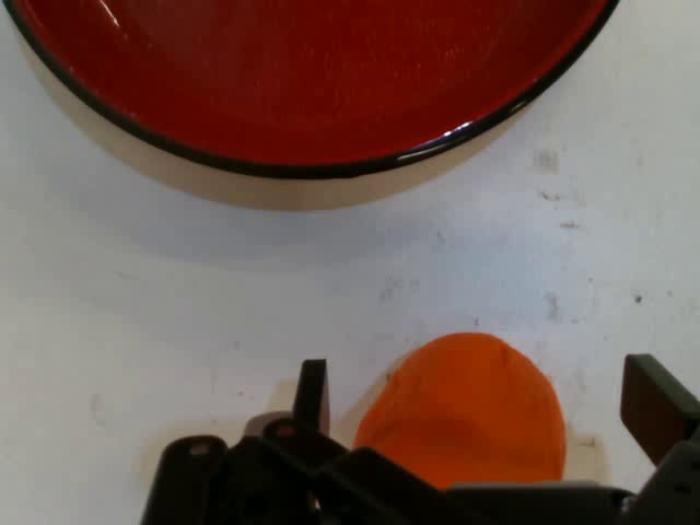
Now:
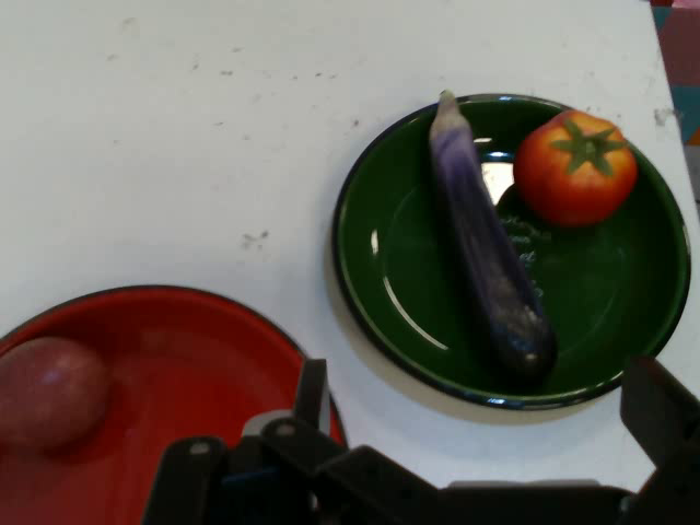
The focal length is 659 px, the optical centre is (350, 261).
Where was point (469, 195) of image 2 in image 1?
out of view
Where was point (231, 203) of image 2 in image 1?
out of view
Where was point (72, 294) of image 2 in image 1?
out of view
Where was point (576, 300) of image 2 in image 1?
out of view
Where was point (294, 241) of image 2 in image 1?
out of view
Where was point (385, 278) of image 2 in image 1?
out of view
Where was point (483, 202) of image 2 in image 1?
out of view
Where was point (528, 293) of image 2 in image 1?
out of view
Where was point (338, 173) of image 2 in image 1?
out of view
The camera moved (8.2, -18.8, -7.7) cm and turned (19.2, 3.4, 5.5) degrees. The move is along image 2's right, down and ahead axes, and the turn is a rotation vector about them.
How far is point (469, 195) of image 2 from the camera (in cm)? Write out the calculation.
In image 1: out of view, so can't triangulate
Depth by eye ≈ 42.8 cm
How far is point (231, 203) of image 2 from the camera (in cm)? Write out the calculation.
In image 1: out of view, so can't triangulate
Depth by eye ≈ 47.4 cm
